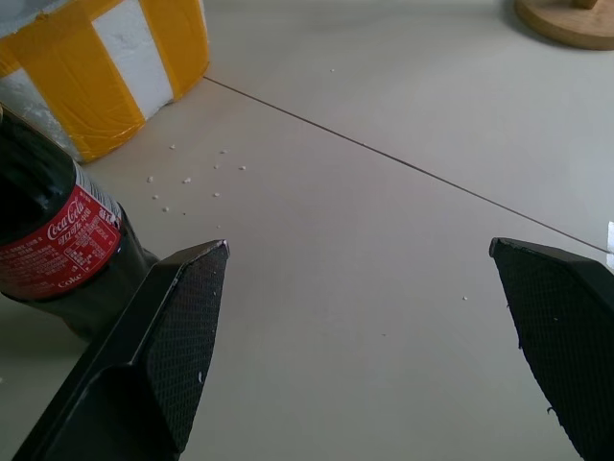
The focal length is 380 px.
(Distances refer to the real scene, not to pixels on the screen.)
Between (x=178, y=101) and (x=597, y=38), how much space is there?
1.240 ft

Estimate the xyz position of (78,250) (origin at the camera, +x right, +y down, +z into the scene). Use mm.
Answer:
(-81, 8, 135)

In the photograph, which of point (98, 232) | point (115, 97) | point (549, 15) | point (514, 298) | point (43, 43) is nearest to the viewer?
point (514, 298)

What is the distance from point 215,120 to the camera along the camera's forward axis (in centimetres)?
30.1

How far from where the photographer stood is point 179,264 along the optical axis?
7.6cm

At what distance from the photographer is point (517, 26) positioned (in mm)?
364

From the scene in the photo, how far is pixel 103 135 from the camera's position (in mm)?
277

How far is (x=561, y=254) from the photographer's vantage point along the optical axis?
80 millimetres

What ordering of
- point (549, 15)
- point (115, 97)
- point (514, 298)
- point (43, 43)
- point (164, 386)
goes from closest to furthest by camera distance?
1. point (164, 386)
2. point (514, 298)
3. point (43, 43)
4. point (115, 97)
5. point (549, 15)

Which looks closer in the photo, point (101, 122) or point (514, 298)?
point (514, 298)

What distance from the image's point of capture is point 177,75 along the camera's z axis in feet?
1.02

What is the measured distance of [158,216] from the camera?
253 mm

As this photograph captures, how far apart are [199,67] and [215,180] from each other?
0.401 feet

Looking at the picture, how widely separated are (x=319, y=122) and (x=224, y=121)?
0.08 metres

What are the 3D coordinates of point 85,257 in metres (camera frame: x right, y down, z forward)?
(-0.081, 0.011, 0.139)

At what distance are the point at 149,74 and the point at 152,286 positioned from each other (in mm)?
268

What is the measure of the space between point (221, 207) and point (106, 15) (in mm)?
140

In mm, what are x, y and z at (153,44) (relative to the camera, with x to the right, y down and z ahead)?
(-111, -135, 276)

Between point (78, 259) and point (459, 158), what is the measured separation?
24.3 cm

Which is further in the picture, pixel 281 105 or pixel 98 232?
pixel 281 105

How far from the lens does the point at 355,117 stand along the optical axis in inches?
11.64

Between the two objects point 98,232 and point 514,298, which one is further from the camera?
point 98,232

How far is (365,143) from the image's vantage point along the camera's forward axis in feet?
0.93
